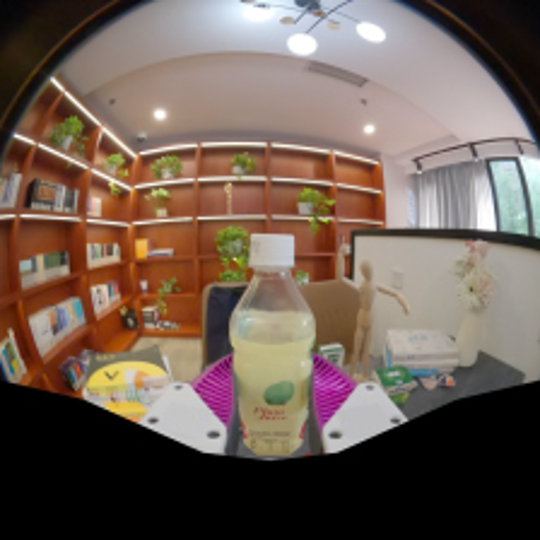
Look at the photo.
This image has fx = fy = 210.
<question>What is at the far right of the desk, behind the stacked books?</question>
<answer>A white vase of flowers</answer>
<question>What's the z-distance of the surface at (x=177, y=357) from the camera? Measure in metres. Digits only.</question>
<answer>1.79</answer>
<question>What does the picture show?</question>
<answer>A fisheye view from a gripper shows a bottle of pale yellow drink in front of it, in a room with wooden shelves of books and plants, and a desk with a wooden figure and a vase of flowers.</answer>
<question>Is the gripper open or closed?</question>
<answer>Open, around a bottle</answer>
